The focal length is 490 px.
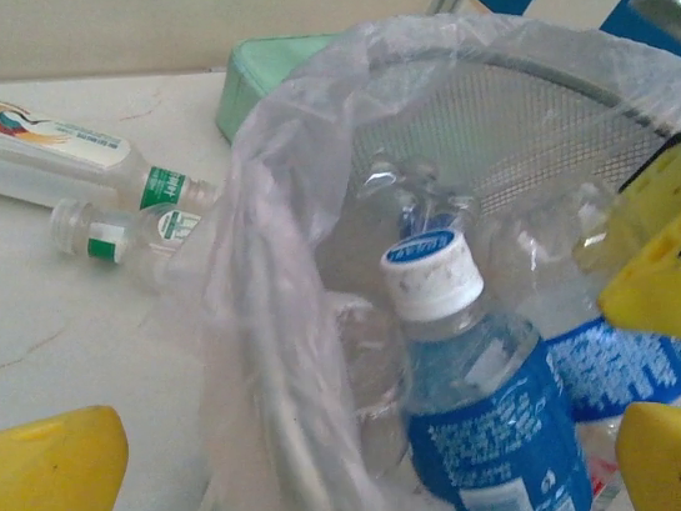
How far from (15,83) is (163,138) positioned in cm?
15.1

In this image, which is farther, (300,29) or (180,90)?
(300,29)

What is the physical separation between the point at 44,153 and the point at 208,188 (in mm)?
122

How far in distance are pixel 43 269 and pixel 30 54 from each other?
0.27 m

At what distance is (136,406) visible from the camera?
0.34 m

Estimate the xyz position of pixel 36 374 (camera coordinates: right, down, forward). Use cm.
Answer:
(-20.0, 7.8, 33.1)

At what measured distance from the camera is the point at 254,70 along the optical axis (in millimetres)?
488

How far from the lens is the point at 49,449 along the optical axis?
0.252ft

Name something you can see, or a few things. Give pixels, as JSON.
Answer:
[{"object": "white-capped bottle", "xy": [461, 411]}]

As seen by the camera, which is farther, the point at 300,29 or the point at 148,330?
the point at 300,29

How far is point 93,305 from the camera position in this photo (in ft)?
1.23

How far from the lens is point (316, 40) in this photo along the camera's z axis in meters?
0.57

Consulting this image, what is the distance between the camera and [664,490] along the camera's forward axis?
79 mm

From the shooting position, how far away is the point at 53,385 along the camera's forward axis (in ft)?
1.08

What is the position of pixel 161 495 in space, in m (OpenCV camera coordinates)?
(-0.112, 0.150, 0.313)

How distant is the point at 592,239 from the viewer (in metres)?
0.20

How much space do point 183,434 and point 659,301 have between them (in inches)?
11.76

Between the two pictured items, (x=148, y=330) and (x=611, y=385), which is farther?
(x=148, y=330)
